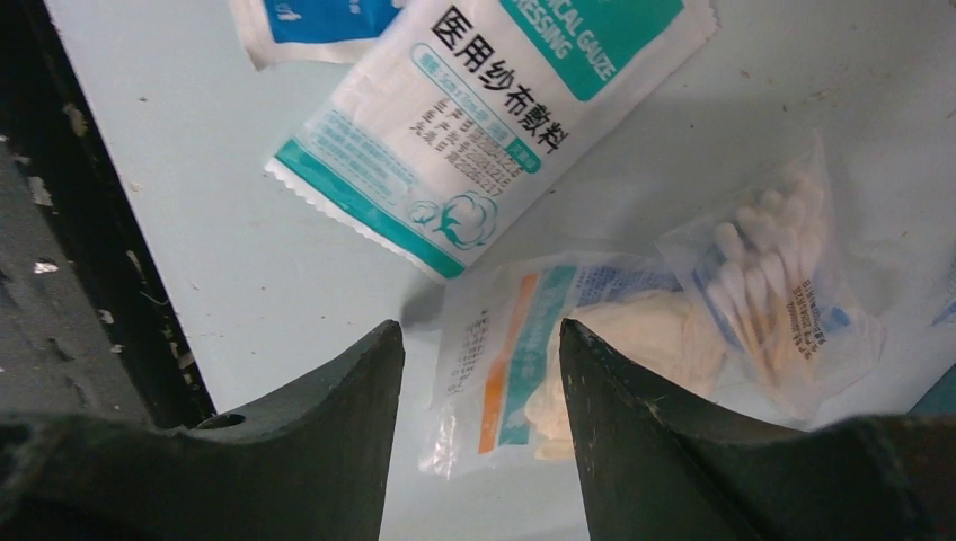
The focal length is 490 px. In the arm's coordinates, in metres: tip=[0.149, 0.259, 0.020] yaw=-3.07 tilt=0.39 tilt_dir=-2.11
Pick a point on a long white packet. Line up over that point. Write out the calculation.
Long white packet: at (493, 85)
Spot straight below the gripper: (473, 310)
Error right in the picture: about 0.004 m
Error up in the picture: about 0.071 m
Picture right, in the arm's axes = (cos(yaw), sin(yaw)) = (cos(-3.07), sin(-3.07)) = (-0.997, -0.072)
Picture up, in the arm's axes = (-sin(yaw), cos(yaw)) = (0.072, -0.997)
Move = error right * picture right + error up * picture up = 0.004 * (-0.997, -0.072) + 0.071 * (0.072, -0.997) = (0.001, -0.071) m
Target = tip + move = (0.149, 0.259) + (0.001, -0.071) = (0.150, 0.188) m
Distance to move = sqrt(0.001^2 + (-0.071)^2) = 0.071 m
Lined up to begin with (within 0.02 m)? 0.071 >= 0.02, so no
